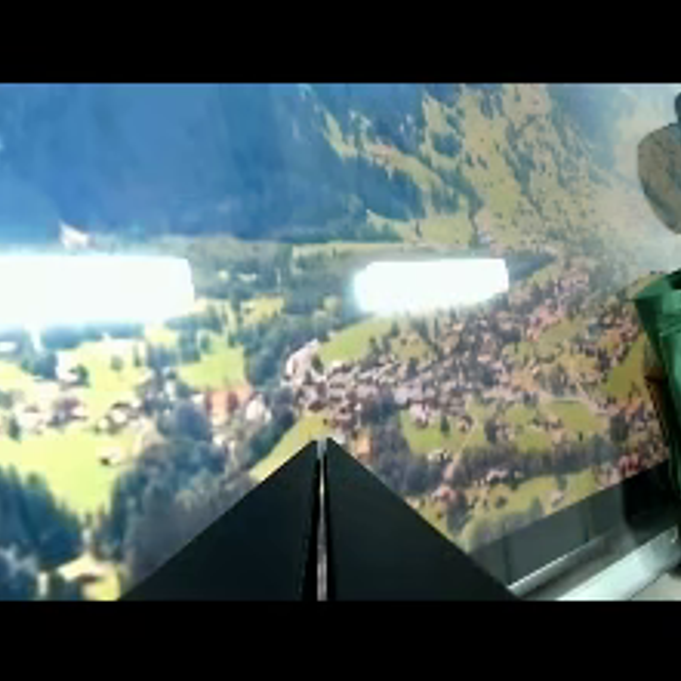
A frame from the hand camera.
Give me the range from the camera to pixel (562, 266). In cm, please. Round it.

76 cm

What is the direct line distance between pixel (676, 183) and pixel (676, 442)? In cm, please. Round it.

37 cm

camera to pixel (195, 149) distance pls
In cm, please. Round it.

47 cm

How far off is pixel (676, 442) from whoever took this picture? In cm, please. Round it.

83 cm

Find the depth of pixel (81, 312). In cm, please. Round it.

40 cm

